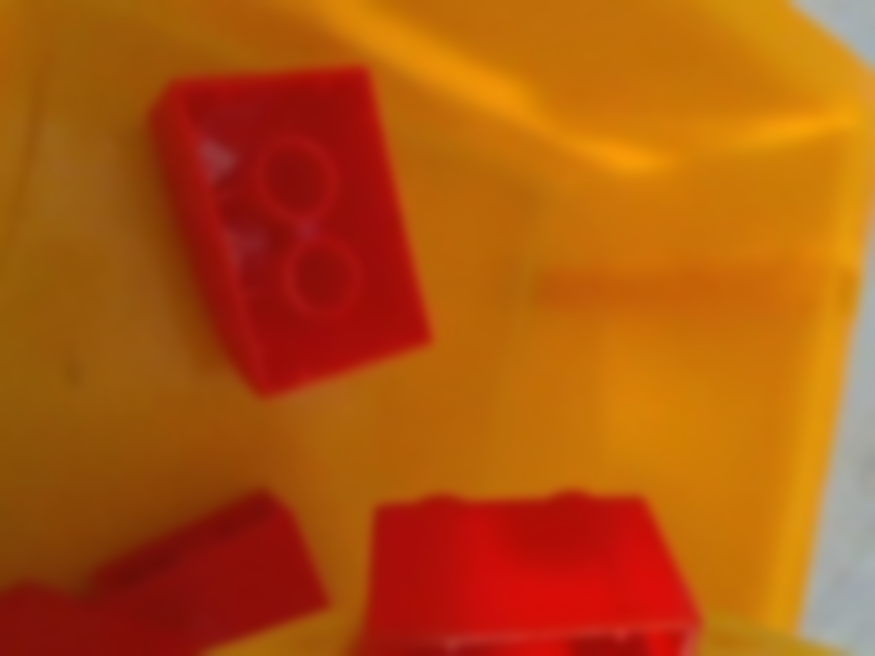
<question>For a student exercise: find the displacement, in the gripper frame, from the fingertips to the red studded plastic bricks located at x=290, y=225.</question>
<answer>left: 1.4 in, up: 1.8 in, forward: 1.7 in</answer>
